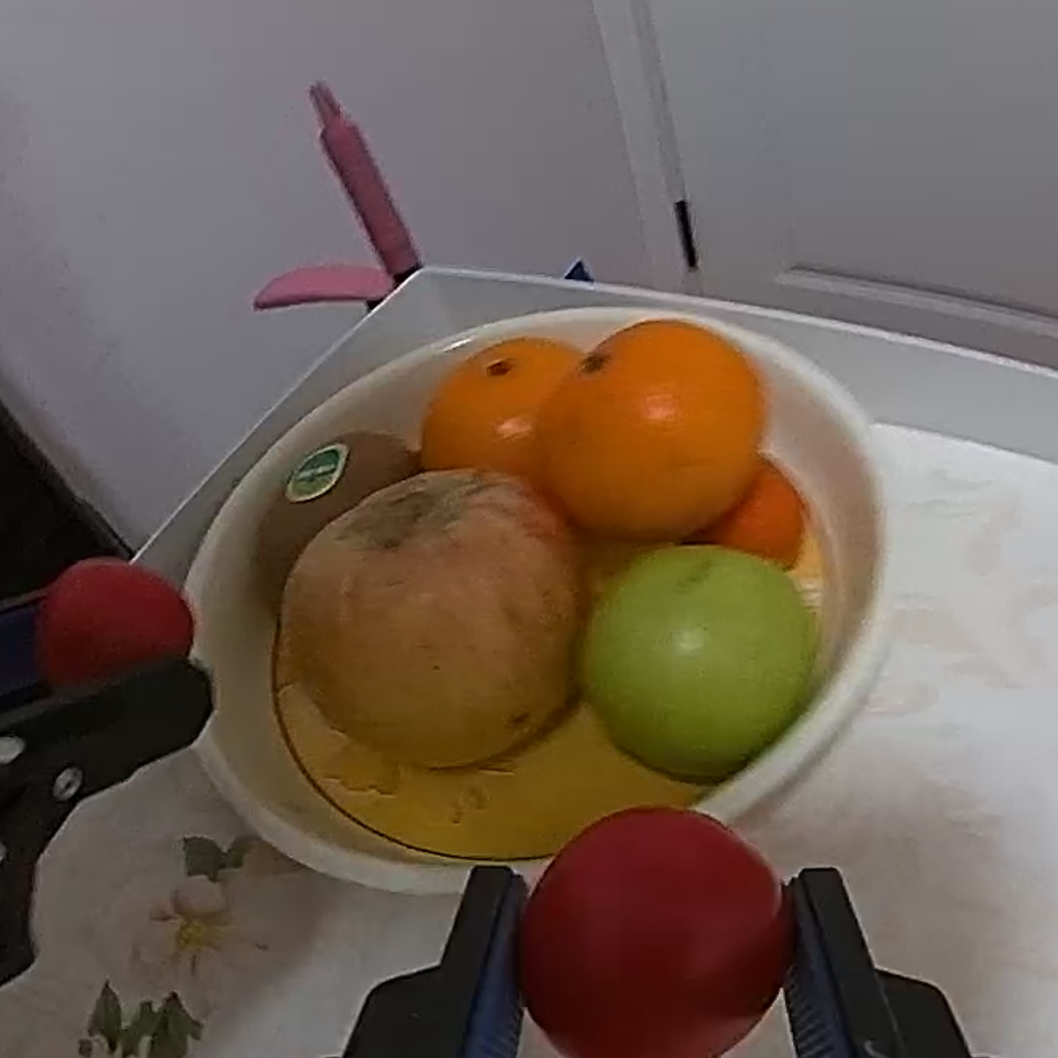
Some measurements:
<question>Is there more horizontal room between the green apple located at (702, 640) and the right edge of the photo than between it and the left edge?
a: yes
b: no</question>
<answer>b</answer>
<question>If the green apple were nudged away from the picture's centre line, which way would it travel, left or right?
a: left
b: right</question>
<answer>b</answer>
